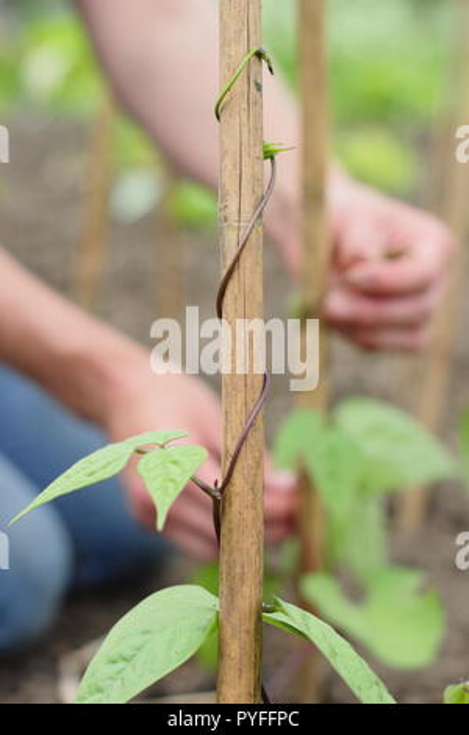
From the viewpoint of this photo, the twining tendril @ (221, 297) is six hundred ninety-two millimetres away.
